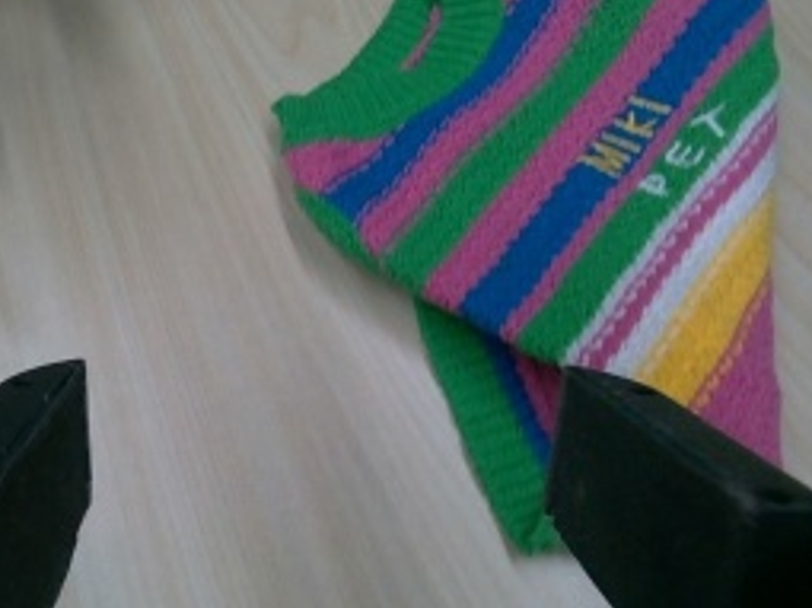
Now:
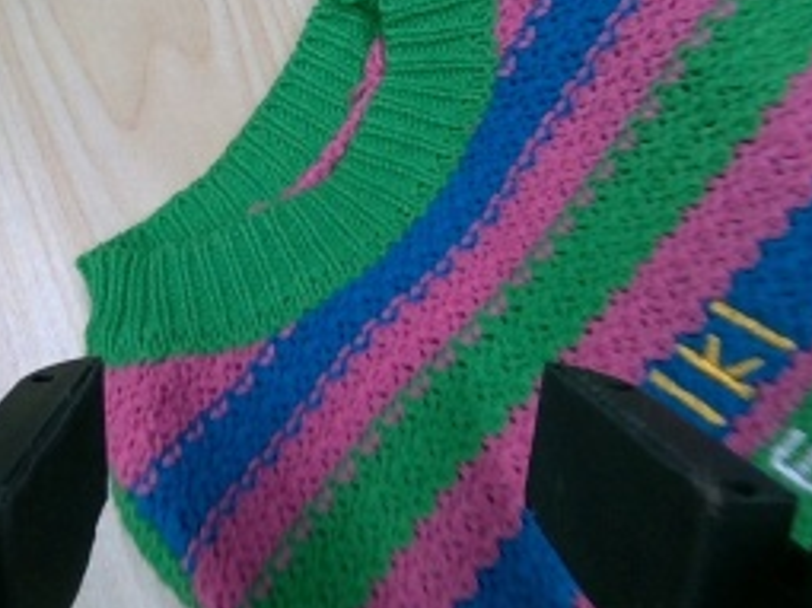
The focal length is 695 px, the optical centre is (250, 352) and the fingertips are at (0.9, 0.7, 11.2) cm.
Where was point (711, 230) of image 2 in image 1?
[624, 68]
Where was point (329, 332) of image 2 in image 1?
[424, 127]
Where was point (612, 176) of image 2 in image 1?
[571, 54]
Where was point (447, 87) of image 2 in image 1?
[478, 22]
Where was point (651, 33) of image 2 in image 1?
out of view
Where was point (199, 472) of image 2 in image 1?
[357, 190]
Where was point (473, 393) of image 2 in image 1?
[506, 149]
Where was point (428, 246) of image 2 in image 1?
[474, 87]
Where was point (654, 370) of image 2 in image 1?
[603, 132]
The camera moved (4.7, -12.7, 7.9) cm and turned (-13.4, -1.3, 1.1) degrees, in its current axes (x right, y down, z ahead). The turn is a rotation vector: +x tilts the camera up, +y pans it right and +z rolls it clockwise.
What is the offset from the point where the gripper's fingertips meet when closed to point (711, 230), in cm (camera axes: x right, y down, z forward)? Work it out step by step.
Same point in image 1: (624, 68)
Lens distortion: small
Corrected for the turn = (624, 68) rotated by (13.4, 1.3, -1.1) degrees = (692, -161)
Parallax in y = -161 − 230 = -391 px
Pixels from centre = -161 − 352 = -513 px
Depth = (focal length × move down − pixels from centre × move ahead) ÷ parallax = (695 × (-12.7) − (-513) × 7.9) ÷ (-391) = (-8826.5 − (-4052.7)) ÷ (-391) = -4773.8 ÷ (-391) = 12.2 cm
Right of the camera = (x − centre x) × depth ÷ focal length = (711 − 250) × 12.2 ÷ 695 = 8.1 cm
Down from the camera = (y − centre y) × depth ÷ focal length = (230 − 352) × 12.2 ÷ 695 = -2.1 cm
From the fingertips = (right, down, depth) − fingertips = (8.1, -2.1, 12.2) − (0.9, 0.7, 11.2) = (7.2, -2.8, 1.0) cm
Between the fingers? no
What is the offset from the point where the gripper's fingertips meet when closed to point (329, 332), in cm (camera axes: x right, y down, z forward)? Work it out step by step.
Same point in image 1: (424, 127)
Lens distortion: small
Corrected for the turn = (424, 127) rotated by (13.4, 1.3, -1.1) degrees = (455, -78)
Parallax in y = -78 − 332 = -410 px
Pixels from centre = -78 − 352 = -430 px
Depth = (focal length × move down − pixels from centre × move ahead) ÷ parallax = (695 × (-12.7) − (-430) × 7.9) ÷ (-410) = (-8826.5 − (-3397)) ÷ (-410) = -5429.5 ÷ (-410) = 13.2 cm
Right of the camera = (x − centre x) × depth ÷ focal length = (329 − 250) × 13.2 ÷ 695 = 1.5 cm
Down from the camera = (y − centre y) × depth ÷ focal length = (332 − 352) × 13.2 ÷ 695 = -0.4 cm
From the fingertips = (right, down, depth) − fingertips = (1.5, -0.4, 13.2) − (0.9, 0.7, 11.2) = (0.6, -1.1, 2.0) cm
Between the fingers? no
